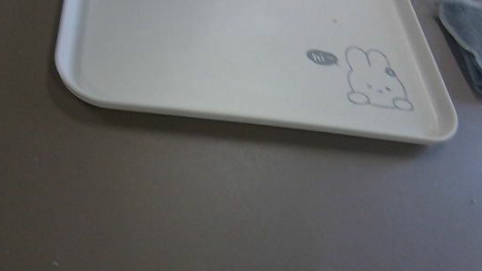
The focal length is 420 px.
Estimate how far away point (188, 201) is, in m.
0.261
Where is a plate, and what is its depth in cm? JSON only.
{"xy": [290, 34], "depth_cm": 36.3}
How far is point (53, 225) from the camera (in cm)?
23.3
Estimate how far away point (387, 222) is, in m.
0.290
